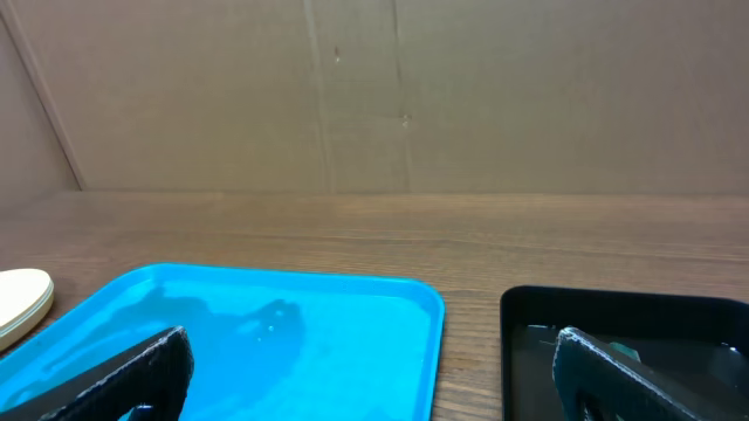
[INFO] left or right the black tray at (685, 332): right
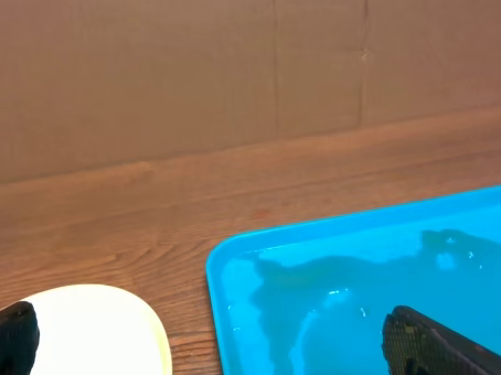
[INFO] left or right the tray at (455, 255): right
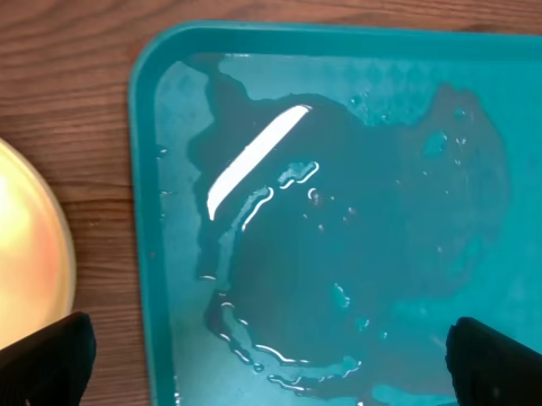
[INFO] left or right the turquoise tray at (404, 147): right
